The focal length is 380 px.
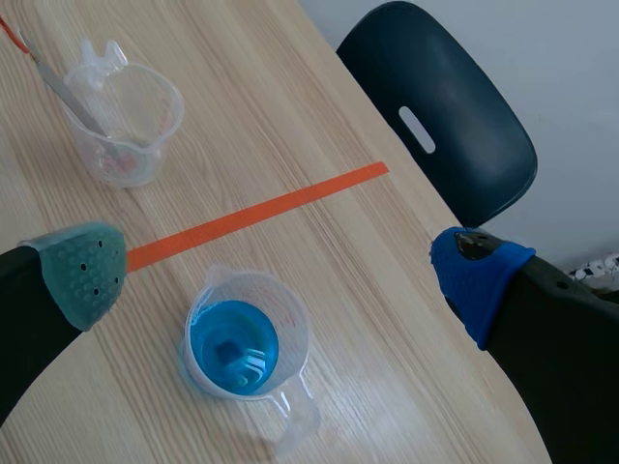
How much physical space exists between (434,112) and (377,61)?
148 mm

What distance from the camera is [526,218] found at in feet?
5.159

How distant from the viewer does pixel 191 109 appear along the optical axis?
17.68 inches

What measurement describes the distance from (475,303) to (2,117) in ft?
1.439

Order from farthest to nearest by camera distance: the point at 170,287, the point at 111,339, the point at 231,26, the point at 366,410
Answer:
the point at 231,26, the point at 366,410, the point at 170,287, the point at 111,339

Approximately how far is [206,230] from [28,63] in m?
0.253

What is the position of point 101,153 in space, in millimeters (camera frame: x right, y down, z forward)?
(-180, -64, 314)

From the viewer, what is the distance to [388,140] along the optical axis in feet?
1.914

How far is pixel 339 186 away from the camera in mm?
498

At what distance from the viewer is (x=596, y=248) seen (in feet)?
5.276

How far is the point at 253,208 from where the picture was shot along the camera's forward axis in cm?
42.5

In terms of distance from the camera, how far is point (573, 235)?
5.178 feet

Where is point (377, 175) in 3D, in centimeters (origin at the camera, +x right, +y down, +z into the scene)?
(8.8, -7.7, 53.8)

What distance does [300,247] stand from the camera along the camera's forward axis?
42.9 cm

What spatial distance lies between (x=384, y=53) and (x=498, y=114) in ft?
0.773

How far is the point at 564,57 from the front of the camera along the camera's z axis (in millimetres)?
1057

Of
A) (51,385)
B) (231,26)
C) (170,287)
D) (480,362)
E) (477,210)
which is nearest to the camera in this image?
(51,385)

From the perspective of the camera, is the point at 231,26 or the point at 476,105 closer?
the point at 231,26

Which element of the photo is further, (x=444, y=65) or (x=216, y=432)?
(x=444, y=65)

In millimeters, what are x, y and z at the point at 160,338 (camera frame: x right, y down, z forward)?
(-135, 94, 326)

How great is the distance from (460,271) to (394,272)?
1.246 feet

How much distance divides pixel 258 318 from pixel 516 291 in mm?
279

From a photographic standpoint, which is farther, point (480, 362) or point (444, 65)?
point (444, 65)
